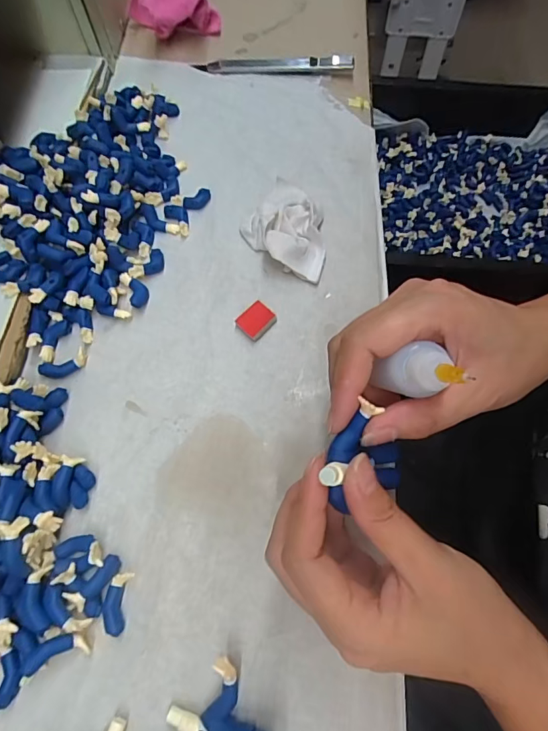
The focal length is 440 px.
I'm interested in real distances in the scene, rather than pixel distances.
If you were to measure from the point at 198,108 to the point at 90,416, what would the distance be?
0.266 meters

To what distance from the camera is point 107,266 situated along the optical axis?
296 millimetres

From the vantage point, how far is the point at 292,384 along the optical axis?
0.900 ft

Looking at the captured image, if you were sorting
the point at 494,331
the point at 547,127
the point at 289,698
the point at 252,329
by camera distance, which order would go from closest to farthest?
1. the point at 494,331
2. the point at 289,698
3. the point at 252,329
4. the point at 547,127

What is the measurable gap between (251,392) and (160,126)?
9.03 inches

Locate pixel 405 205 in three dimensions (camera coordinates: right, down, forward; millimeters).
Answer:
(184, -224, 620)

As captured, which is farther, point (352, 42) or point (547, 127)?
point (547, 127)

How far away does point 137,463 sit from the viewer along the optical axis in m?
0.256

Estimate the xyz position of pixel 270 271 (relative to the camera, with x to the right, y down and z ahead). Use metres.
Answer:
(-0.002, -0.064, 0.306)

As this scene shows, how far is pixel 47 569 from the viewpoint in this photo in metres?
0.222

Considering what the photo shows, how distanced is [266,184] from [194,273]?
9.1 centimetres

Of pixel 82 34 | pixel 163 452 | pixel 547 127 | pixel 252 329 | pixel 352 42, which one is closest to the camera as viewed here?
pixel 163 452

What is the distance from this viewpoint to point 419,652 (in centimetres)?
15.9

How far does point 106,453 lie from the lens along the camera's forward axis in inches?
10.16

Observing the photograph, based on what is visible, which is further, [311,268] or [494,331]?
[311,268]

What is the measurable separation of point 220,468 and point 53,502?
3.51 inches

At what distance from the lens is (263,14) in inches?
18.50

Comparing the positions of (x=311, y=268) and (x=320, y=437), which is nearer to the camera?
(x=320, y=437)

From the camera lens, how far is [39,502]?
233 millimetres

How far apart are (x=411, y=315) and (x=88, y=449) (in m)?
0.195

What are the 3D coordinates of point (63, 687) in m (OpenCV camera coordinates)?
(-0.102, 0.156, 0.214)

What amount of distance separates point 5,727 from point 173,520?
0.117m

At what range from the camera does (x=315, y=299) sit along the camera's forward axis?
298 millimetres
